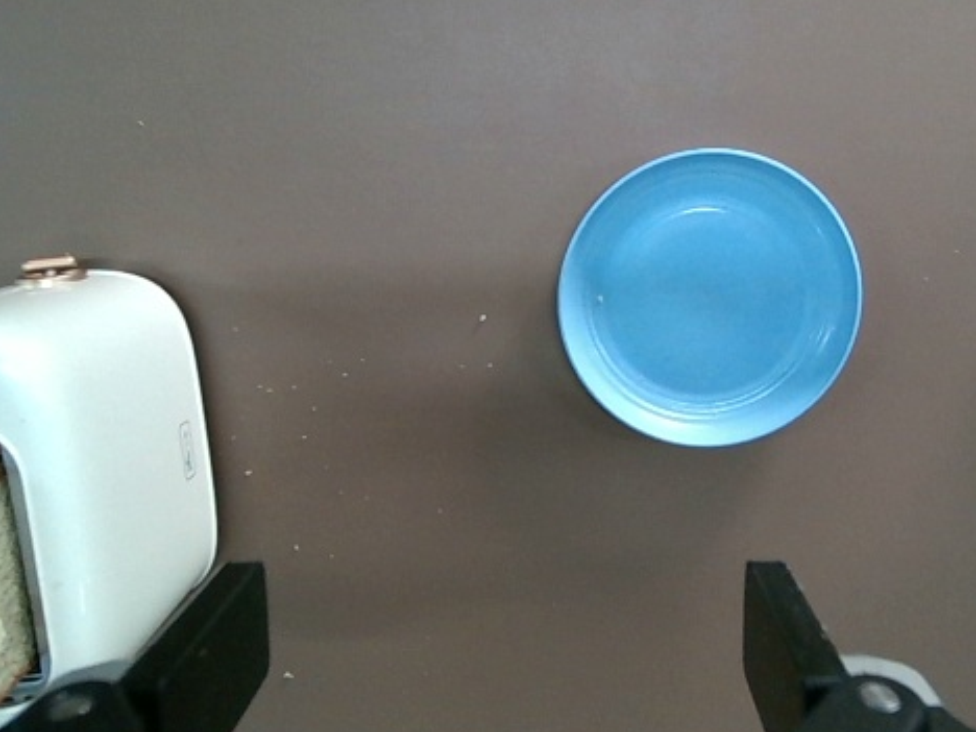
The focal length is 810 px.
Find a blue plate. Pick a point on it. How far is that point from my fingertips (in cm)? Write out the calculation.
Where the fingertips would meet: pixel (508, 575), depth ≈ 16.4 cm
Blue plate: pixel (714, 295), depth ≈ 54.1 cm
Ahead = object depth - fingertip depth = 54.1 - 16.4 = 37.7 cm
Right of the fingertips ≈ 11.4 cm
Down from the fingertips ≈ -4.5 cm
Distance = √(ahead² + right² + down²) = √(37.7² + 11.4² + (-4.5)²) = 39.6 cm
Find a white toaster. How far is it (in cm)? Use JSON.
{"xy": [84, 451], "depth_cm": 41.0}
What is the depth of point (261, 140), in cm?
52.9
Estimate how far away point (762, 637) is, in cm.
13.7
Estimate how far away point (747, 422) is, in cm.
54.1
